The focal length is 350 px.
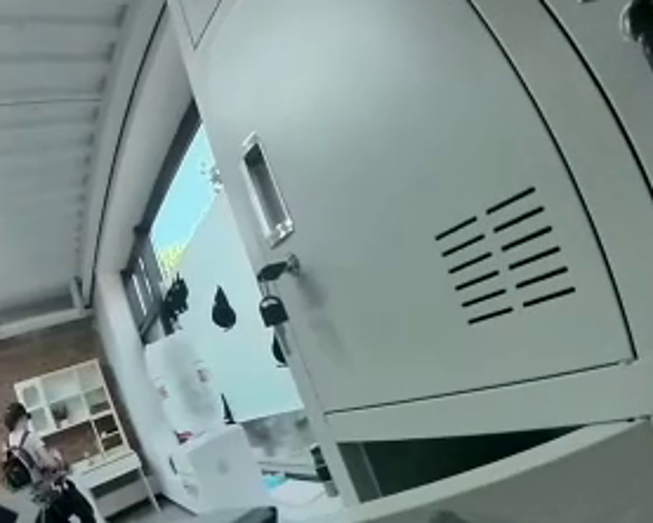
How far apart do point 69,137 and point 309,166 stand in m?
2.59

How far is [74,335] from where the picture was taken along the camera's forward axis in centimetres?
370.5

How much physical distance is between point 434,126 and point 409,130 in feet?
0.06

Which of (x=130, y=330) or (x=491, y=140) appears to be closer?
(x=491, y=140)

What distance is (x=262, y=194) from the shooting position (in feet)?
1.13

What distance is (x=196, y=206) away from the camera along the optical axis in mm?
2206

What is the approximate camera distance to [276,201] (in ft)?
1.07

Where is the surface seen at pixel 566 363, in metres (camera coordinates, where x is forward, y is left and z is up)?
(0.159, -0.127, -0.049)

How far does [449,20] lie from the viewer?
0.628ft

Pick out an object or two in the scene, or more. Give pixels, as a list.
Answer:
- door (533,481)

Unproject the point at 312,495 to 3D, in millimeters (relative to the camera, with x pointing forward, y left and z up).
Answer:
(1399, 79, -1059)

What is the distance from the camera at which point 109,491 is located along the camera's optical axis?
9.955 feet

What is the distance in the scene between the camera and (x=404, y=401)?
246mm

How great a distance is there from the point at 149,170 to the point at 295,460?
210.7cm

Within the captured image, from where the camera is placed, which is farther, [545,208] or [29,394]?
[29,394]

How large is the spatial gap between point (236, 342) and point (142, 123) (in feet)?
4.56

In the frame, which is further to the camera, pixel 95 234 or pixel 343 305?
pixel 95 234

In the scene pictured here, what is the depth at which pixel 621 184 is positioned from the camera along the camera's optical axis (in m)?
0.14
